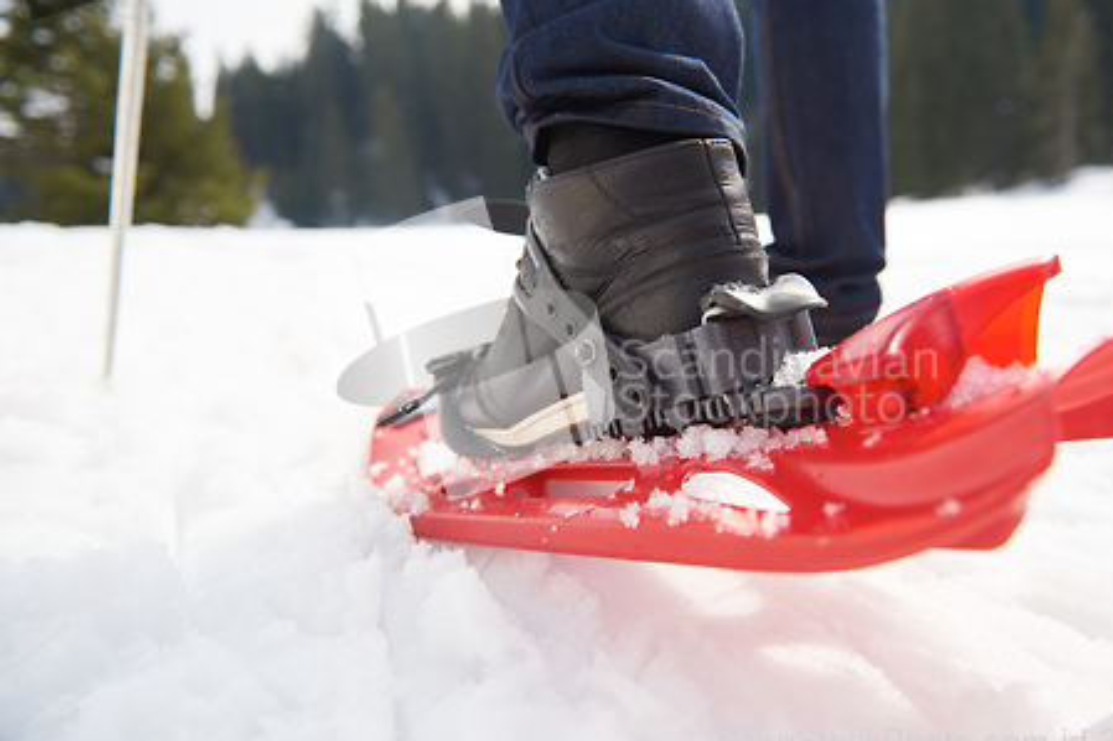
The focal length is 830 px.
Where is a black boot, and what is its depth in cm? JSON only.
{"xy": [613, 276], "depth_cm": 55.0}
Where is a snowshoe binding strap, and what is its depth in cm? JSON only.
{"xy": [668, 363], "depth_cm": 52.6}
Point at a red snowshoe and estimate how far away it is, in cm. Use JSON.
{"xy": [831, 474], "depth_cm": 45.5}
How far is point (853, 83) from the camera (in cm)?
77.4
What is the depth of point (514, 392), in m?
0.619
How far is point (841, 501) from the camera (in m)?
0.449
